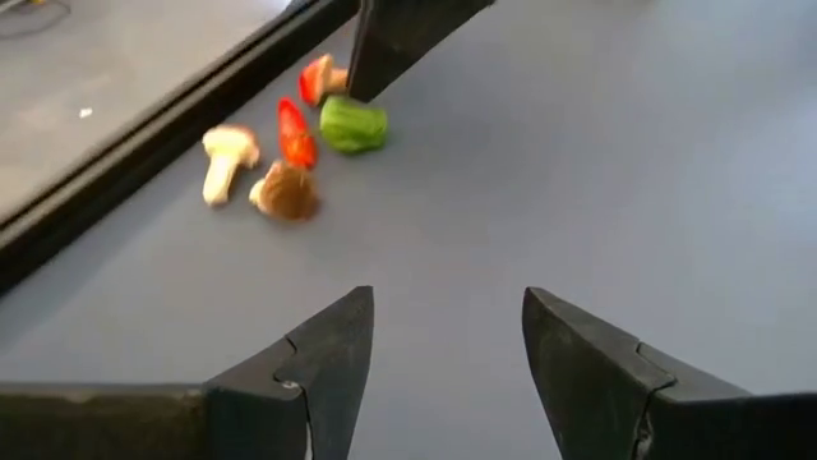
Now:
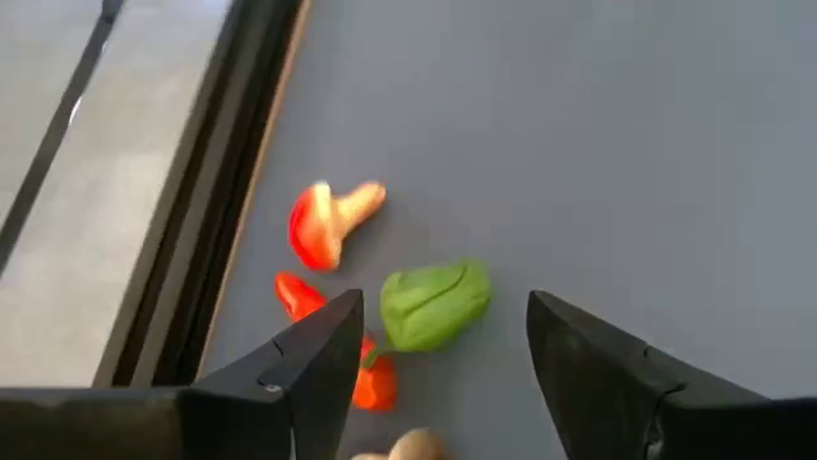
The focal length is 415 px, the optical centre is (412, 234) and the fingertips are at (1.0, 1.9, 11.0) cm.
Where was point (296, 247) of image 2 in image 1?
[302, 85]
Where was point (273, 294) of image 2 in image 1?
[277, 111]
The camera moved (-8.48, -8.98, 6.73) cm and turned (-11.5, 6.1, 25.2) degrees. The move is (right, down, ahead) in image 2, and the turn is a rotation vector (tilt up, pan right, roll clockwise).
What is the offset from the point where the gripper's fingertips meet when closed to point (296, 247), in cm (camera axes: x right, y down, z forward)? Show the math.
Same point in image 1: (302, 85)
Lens distortion: small
Without the rotation = (302, 85) rotated by (11.5, -6.1, -25.2) degrees = (162, 58)
Disparity in y = 58 - 247 = -189 px
Pixels from centre = 58 - 234 = -176 px
Depth = (focal length · move down - pixels from centre · move ahead) / disparity = (415 · (-8.98) - (-176) · 6.73) / (-189) = (-3726.7 - (-1184.48)) / (-189) = -2542.22 / (-189) = 13.5 cm
Right of the camera = (x - centre x) · depth / focal length = (296 - 412) · 13.5 / 415 = -3.8 cm
Down from the camera = (y - centre y) · depth / focal length = (247 - 234) · 13.5 / 415 = 0.4 cm
From the fingertips = (right, down, depth) - fingertips = (-3.8, 0.4, 13.5) - (1.0, 1.9, 11.0) = (-4.8, -1.5, 2.5) cm
Between the fingers? no
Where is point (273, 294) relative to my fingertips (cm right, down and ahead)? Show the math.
Same point in image 1: (277, 111)
Lens distortion: small
Without the rotation = (277, 111) rotated by (11.5, -6.1, -25.2) degrees = (151, 98)
Disparity in y = 98 - 294 = -196 px
Pixels from centre = 98 - 234 = -136 px
Depth = (focal length · move down - pixels from centre · move ahead) / disparity = (415 · (-8.98) - (-136) · 6.73) / (-196) = (-3726.7 - (-915.28)) / (-196) = -2811.42 / (-196) = 14.3 cm
Right of the camera = (x - centre x) · depth / focal length = (273 - 412) · 14.3 / 415 = -4.8 cm
Down from the camera = (y - centre y) · depth / focal length = (294 - 234) · 14.3 / 415 = 2.1 cm
From the fingertips = (right, down, depth) - fingertips = (-4.8, 2.1, 14.3) - (1.0, 1.9, 11.0) = (-5.8, 0.2, 3.3) cm
Between the fingers? no
